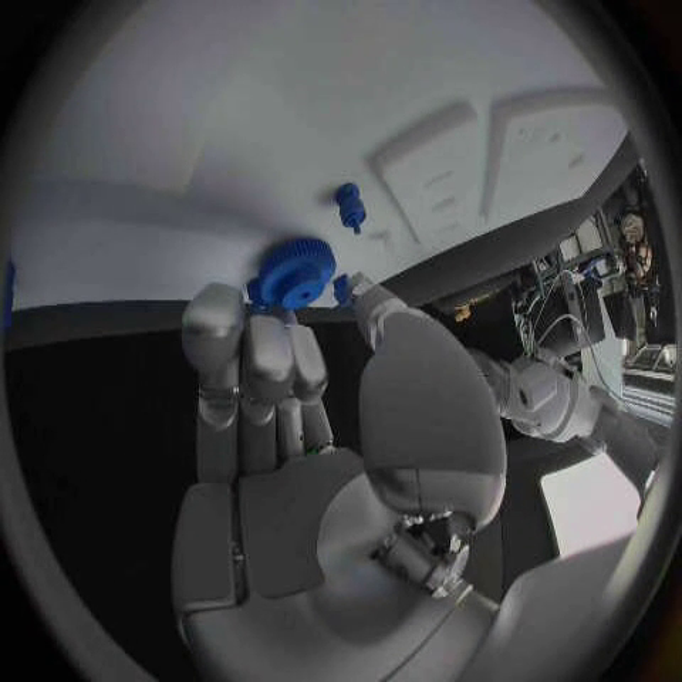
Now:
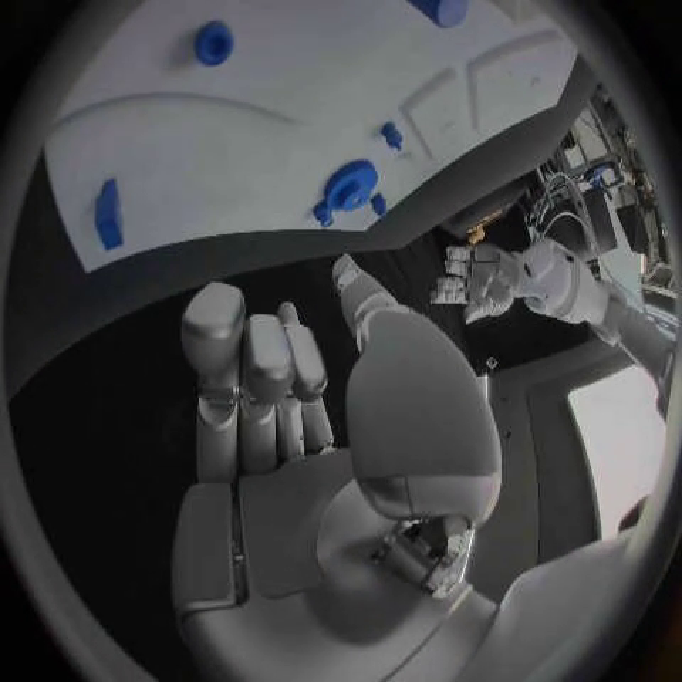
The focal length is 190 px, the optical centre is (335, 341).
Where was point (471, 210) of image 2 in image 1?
[459, 294]
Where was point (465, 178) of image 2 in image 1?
[458, 266]
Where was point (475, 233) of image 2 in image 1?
[461, 312]
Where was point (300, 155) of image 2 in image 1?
[197, 226]
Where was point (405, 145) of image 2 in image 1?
[374, 224]
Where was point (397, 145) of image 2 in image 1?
[354, 225]
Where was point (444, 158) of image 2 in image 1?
[434, 244]
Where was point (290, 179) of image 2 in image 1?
[195, 254]
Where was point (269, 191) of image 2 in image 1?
[171, 265]
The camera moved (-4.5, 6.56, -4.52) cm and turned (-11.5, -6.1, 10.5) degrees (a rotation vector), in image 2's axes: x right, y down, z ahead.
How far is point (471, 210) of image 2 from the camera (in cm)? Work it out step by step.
Same point in image 1: (459, 294)
Lens distortion: too large to triangulate
Depth ~ 100.5 cm
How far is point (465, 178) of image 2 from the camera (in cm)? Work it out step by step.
Same point in image 1: (458, 266)
Lens distortion: too large to triangulate
Depth ~ 27.7 cm
